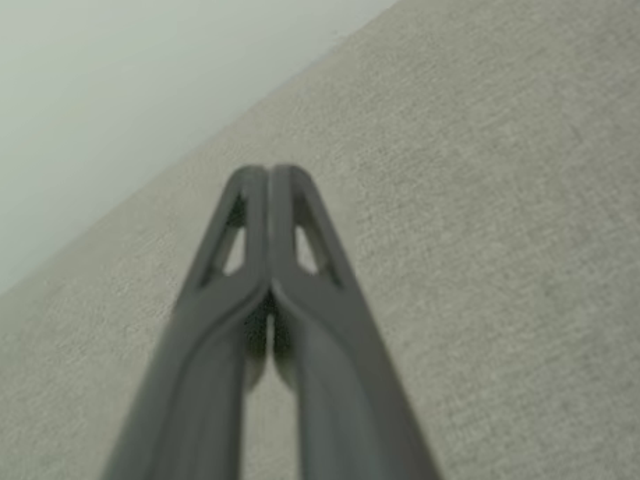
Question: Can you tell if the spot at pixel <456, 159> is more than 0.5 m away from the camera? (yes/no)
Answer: No

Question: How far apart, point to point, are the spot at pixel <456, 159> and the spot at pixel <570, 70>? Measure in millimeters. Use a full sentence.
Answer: Measured point to point, the spot at pixel <456, 159> and the spot at pixel <570, 70> are 58 mm apart.

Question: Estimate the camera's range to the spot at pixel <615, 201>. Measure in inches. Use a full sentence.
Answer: The camera is separated from the spot at pixel <615, 201> by 9.0 in.

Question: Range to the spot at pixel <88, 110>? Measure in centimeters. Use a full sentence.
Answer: Along the camera's viewing axis, the spot at pixel <88, 110> is 69.9 cm out.

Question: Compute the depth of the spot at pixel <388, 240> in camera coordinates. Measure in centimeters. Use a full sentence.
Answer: The z-distance from the camera to the spot at pixel <388, 240> is 28.7 cm.

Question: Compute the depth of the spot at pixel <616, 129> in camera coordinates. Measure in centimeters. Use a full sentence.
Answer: Relative to the camera, the spot at pixel <616, 129> sits at a depth of 24.5 cm.

